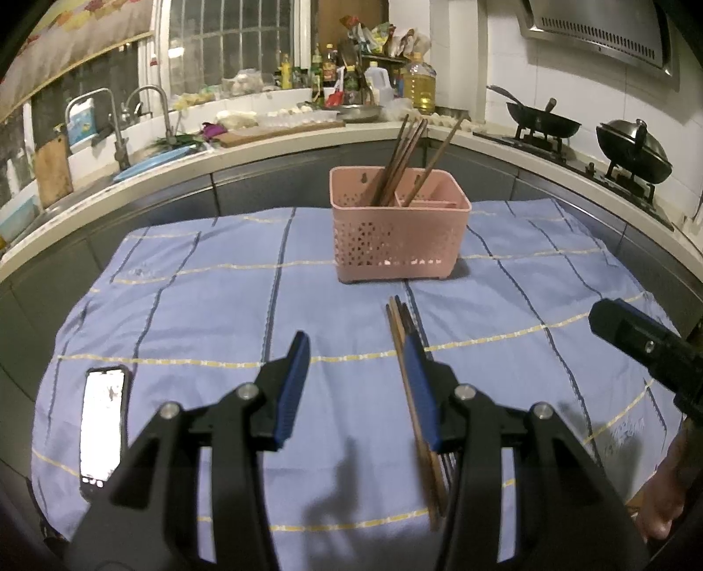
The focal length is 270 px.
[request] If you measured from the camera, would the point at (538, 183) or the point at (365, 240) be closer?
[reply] point at (365, 240)
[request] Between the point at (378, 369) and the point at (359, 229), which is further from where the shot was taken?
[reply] point at (359, 229)
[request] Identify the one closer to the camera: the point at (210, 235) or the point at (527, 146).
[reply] point at (210, 235)
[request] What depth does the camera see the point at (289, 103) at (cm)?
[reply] 100.5
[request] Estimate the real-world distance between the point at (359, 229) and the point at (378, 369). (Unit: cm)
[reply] 14.9
